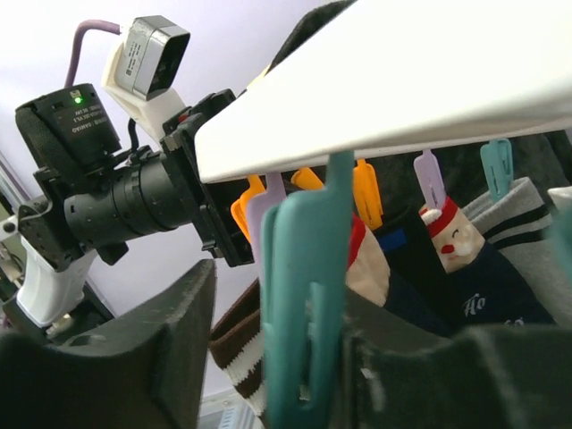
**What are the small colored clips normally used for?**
Hanging up laundry to dry

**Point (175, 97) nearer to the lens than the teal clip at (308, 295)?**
no

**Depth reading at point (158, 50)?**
22.1 cm

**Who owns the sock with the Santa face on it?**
The photo can't show who owns that sock.

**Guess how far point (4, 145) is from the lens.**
74.3 cm

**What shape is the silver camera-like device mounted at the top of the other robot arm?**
It is a rectangular box shape.

